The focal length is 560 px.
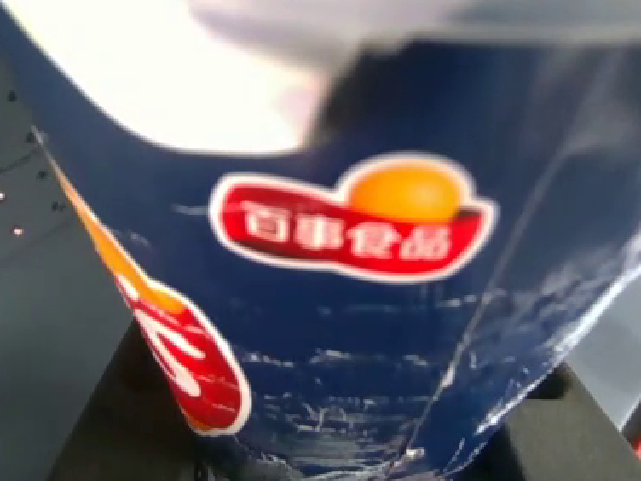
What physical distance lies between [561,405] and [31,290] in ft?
0.962

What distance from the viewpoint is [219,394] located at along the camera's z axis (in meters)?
0.059

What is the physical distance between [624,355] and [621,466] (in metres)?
0.274

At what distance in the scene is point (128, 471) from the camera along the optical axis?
0.219 feet

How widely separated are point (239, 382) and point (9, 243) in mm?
295

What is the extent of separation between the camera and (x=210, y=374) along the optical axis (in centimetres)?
5.6

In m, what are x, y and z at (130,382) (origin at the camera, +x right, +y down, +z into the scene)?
(-0.027, 0.020, 0.077)

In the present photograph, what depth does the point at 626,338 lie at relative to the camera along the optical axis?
1.051 feet

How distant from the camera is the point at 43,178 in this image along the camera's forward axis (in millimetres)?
295

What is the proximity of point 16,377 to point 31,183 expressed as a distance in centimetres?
10.4

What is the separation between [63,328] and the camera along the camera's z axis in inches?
11.54

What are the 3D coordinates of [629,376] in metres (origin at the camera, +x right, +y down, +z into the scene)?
(0.162, 0.072, 0.303)

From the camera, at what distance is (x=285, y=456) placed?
0.067 m

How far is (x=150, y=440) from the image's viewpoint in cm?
7.1
